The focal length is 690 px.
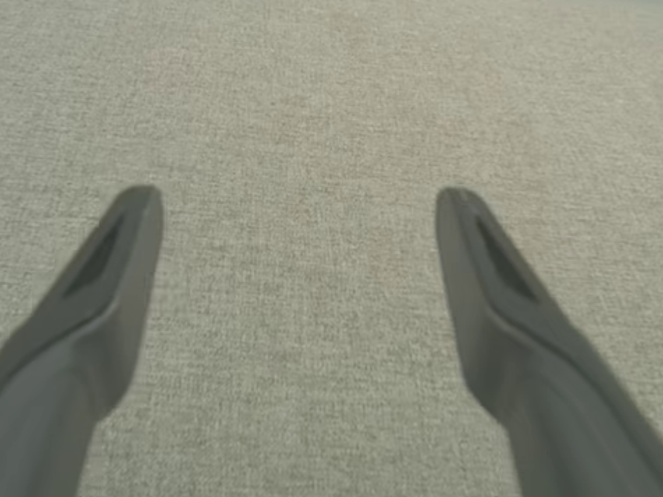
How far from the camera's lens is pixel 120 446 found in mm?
176

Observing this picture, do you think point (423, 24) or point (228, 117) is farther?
point (423, 24)

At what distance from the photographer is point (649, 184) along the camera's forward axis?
284 millimetres

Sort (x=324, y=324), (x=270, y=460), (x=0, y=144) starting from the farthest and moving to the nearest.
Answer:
1. (x=0, y=144)
2. (x=324, y=324)
3. (x=270, y=460)

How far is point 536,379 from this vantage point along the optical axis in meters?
0.076

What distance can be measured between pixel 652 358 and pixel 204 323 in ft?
0.456

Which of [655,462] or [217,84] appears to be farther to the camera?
[217,84]

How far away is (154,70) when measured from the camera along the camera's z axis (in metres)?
0.284

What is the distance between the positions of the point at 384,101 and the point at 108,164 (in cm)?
12.4

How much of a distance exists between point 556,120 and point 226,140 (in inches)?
5.89

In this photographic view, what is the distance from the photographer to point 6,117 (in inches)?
9.77

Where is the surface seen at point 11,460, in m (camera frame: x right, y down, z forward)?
(-0.031, 0.021, 0.066)

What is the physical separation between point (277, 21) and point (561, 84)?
144 millimetres

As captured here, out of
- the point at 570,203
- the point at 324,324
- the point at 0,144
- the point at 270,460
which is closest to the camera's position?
the point at 270,460

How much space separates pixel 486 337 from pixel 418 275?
146mm

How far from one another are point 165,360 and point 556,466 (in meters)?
0.141

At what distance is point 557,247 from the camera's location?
249 millimetres

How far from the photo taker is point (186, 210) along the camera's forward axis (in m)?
0.230

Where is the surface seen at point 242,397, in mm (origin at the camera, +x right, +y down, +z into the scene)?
(-24, 40, 190)

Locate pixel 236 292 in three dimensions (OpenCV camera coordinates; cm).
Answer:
(-2.9, 1.3, 21.2)

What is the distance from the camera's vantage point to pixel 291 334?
20.5 centimetres

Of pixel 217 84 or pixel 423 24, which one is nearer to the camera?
pixel 217 84

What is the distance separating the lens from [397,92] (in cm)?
30.3
